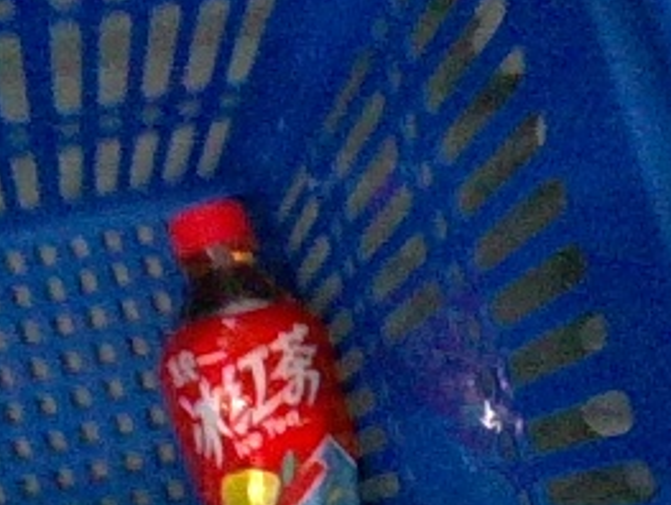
1. Taking 600 millimeters as the threshold, is the surface at column 213, row 363 beyond it from the camera?
no
2. Is the surface at column 557, row 348 farther from the camera than the surface at column 315, row 439, or is it the other way around? Use a full sentence.
Of the surface at column 557, row 348 and the surface at column 315, row 439, the one with the larger depth is the surface at column 315, row 439.
3. Q: distance between the surface at column 144, row 90 and the surface at column 213, row 363? Use a full sentence.
The actual distance between the surface at column 144, row 90 and the surface at column 213, row 363 is close to 100 millimeters.
4. How far is the surface at column 317, row 44 away from the surface at column 315, row 439? Use a full sentence.
Measured point to point, the surface at column 317, row 44 and the surface at column 315, row 439 are 131 millimeters apart.
